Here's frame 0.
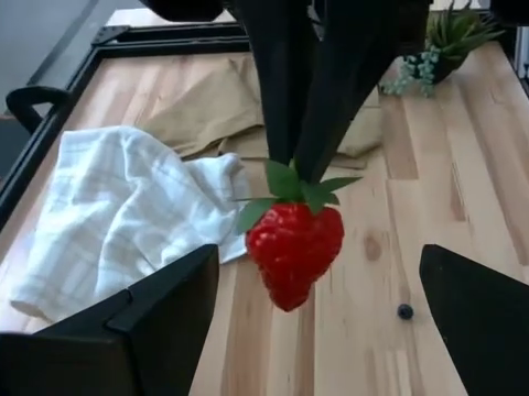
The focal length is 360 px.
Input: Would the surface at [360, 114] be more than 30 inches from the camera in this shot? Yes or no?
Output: No.
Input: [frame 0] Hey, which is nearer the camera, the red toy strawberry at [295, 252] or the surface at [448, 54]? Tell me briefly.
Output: Closer: the red toy strawberry at [295, 252]
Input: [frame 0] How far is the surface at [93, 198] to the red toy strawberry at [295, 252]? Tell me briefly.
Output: approx 15.5 inches
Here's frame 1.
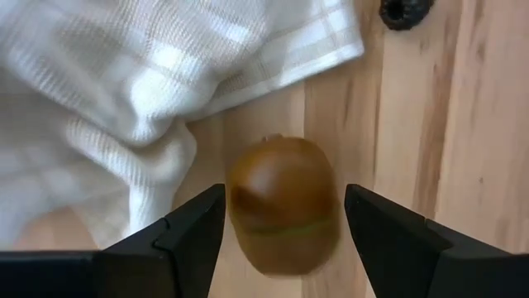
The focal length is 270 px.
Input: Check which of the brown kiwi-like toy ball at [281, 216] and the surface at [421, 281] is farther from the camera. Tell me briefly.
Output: Looks like the brown kiwi-like toy ball at [281, 216].
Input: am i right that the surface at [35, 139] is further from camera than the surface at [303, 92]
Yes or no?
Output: No.
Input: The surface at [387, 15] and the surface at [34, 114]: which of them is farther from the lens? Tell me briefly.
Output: The surface at [387, 15] lies farther out.
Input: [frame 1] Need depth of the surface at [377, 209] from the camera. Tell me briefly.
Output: I'd estimate 3.2 inches.
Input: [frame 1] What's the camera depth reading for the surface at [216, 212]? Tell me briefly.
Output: The depth is 3.5 inches.
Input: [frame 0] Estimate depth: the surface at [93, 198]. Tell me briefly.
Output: 17.6 inches or so.
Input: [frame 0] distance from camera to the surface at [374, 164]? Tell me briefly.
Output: The surface at [374, 164] sits about 18.7 inches away.
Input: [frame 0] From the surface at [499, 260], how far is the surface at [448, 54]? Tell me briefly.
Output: I get 11.9 inches.
